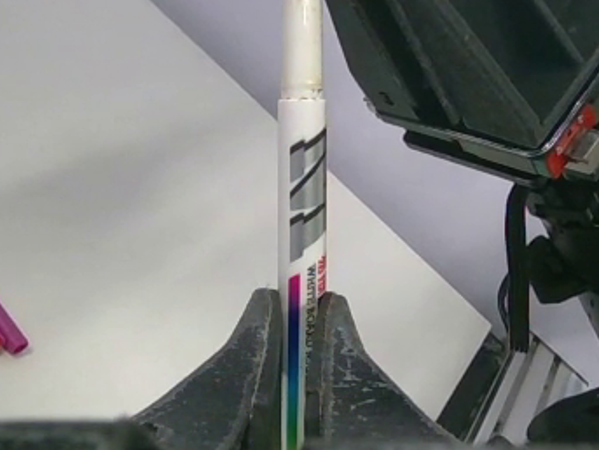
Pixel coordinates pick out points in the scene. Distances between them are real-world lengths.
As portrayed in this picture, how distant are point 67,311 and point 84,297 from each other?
17 mm

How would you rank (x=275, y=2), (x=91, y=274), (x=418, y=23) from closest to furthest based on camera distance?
1. (x=418, y=23)
2. (x=91, y=274)
3. (x=275, y=2)

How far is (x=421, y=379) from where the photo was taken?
0.563 metres

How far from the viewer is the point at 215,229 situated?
1.816 feet

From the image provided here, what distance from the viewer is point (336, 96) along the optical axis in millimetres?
735

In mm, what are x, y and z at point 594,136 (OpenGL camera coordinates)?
(71, 21, -160)

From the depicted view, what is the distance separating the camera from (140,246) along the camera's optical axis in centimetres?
49.2

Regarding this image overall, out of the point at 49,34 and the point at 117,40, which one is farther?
the point at 117,40

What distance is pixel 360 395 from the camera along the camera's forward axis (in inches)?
3.68

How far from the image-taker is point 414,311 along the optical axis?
632 mm

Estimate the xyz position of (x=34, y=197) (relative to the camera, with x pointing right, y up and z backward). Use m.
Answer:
(-0.177, 0.018, -0.467)

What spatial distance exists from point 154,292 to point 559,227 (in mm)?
300

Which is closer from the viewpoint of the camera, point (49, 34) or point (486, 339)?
point (49, 34)

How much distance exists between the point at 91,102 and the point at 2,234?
0.603 ft

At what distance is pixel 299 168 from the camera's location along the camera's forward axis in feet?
0.461

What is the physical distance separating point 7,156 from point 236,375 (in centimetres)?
43.1

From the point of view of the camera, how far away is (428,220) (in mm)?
722

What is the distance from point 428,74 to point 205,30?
2.214 feet

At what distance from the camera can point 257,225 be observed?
1.923 feet

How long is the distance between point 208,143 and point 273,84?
166mm

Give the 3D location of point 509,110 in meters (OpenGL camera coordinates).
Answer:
(0.048, 0.026, -0.154)

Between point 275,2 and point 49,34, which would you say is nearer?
point 49,34

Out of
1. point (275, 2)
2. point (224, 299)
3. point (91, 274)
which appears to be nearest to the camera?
point (91, 274)
